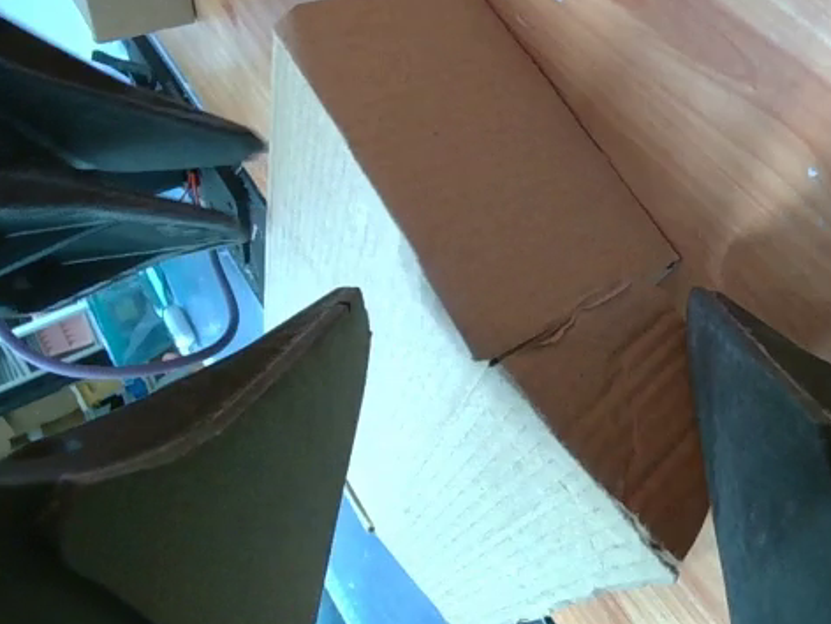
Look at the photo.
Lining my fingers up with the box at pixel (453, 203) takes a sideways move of 0.009m left.
